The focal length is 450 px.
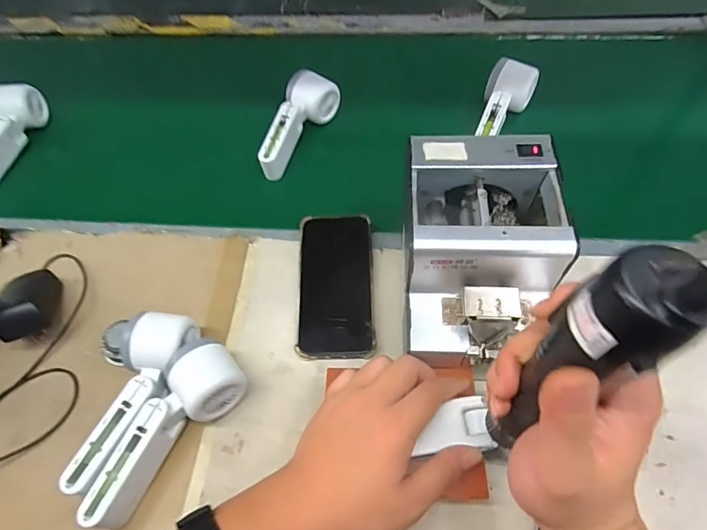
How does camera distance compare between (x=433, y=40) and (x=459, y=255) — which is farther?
(x=433, y=40)

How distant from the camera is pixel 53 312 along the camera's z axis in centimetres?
49.6

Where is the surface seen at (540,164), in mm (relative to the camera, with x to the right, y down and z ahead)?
(157, -85, 376)

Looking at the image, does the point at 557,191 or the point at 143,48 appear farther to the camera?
the point at 143,48

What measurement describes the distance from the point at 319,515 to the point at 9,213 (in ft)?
2.129

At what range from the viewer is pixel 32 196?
67.3 centimetres

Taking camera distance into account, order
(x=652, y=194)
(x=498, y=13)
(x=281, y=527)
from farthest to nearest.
(x=652, y=194), (x=498, y=13), (x=281, y=527)

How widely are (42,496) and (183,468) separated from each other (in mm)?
221

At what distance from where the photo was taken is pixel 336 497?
0.293 metres

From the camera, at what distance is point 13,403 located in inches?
17.62

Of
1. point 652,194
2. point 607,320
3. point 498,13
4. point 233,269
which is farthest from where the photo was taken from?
point 652,194

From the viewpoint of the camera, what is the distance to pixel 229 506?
11.68 inches

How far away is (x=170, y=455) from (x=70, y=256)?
0.925ft

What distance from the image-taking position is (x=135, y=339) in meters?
0.410

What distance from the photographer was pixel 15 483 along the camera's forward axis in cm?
47.7

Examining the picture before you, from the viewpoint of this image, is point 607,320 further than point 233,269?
No

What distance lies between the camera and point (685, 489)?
371 mm

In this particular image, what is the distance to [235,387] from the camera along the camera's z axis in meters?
0.404

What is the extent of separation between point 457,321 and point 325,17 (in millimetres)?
663

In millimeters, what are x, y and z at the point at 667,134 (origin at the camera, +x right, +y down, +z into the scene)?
(676, -281, 966)

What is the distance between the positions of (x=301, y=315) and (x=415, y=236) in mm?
172

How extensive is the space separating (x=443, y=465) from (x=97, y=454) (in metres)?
0.284

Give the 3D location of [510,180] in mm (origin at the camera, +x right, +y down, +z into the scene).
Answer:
(137, -74, 393)
